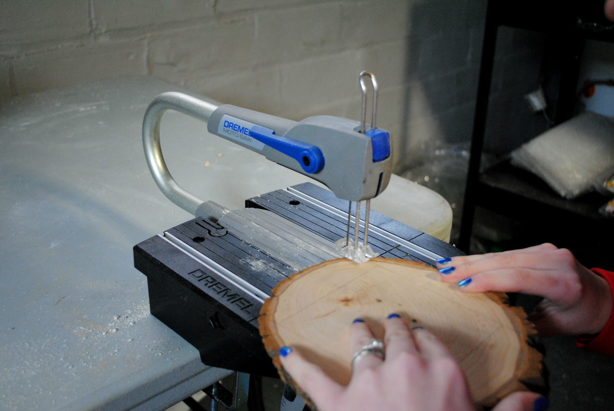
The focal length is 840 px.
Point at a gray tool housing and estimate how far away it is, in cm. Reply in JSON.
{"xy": [332, 143], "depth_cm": 66.8}
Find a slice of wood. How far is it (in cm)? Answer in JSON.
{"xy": [418, 302], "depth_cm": 68.2}
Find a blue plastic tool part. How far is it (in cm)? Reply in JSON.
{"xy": [291, 148], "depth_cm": 69.7}
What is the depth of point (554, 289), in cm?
72.1
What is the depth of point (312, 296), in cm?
68.6
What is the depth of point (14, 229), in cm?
88.6
